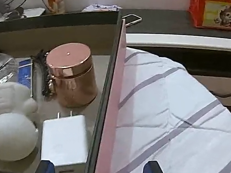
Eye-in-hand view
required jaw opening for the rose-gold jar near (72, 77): 4.2 centimetres
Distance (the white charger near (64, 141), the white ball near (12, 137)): 4.5 centimetres
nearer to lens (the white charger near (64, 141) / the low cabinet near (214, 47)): the white charger
